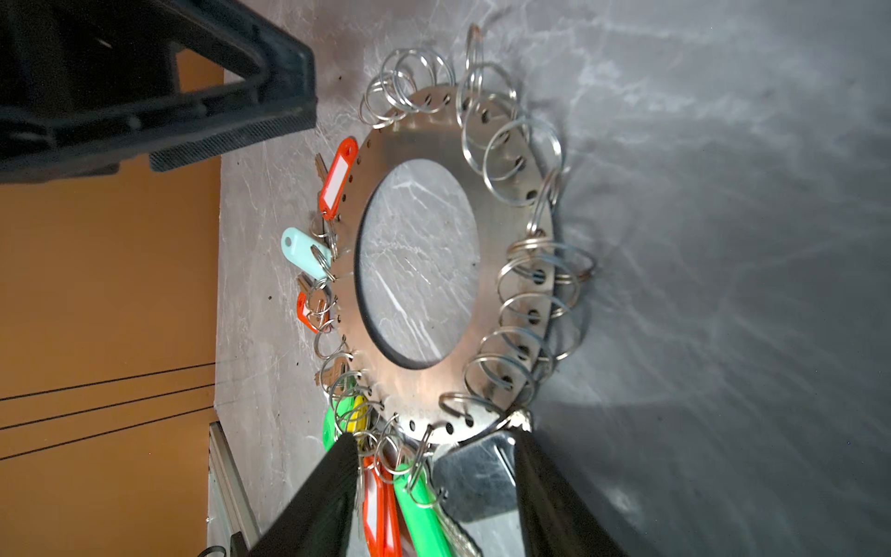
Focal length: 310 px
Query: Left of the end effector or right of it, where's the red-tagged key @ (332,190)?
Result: left
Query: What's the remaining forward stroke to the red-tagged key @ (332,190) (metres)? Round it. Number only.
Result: 0.12
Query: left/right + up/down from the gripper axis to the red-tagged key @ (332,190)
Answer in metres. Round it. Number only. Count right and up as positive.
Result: [-0.06, 0.04]
